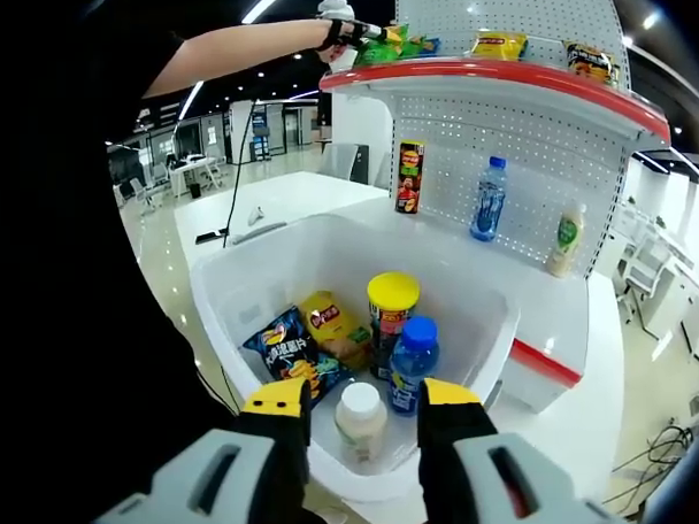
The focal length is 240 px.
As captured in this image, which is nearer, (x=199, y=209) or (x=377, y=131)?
(x=199, y=209)

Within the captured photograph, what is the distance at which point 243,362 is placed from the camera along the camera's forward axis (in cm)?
20.8

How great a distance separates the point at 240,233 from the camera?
3.178 ft

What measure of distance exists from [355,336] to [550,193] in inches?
22.18

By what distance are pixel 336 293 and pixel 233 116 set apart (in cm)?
733.1

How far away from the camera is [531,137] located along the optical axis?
403 mm

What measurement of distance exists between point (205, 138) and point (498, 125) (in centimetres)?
768.3

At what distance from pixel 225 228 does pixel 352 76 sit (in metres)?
0.897

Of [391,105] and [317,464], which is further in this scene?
[391,105]

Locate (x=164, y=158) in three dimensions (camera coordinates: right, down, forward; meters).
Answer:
(-5.106, -2.841, 4.766)

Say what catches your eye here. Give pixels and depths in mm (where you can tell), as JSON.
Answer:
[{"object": "red-edged top shelf", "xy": [489, 72]}, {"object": "white-capped bottle", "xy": [361, 420], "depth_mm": 209}, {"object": "white basket", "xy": [247, 275], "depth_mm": 416}]

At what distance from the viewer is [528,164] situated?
1.444 feet

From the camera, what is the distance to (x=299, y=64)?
366.6 cm

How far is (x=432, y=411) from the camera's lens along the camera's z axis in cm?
7.4

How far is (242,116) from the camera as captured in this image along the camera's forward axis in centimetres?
561.3

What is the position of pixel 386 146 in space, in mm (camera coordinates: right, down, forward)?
(453, -1445, 2763)

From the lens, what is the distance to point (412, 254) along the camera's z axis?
1.247 ft

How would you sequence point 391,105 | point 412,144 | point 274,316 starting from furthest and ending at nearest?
point 391,105 → point 412,144 → point 274,316
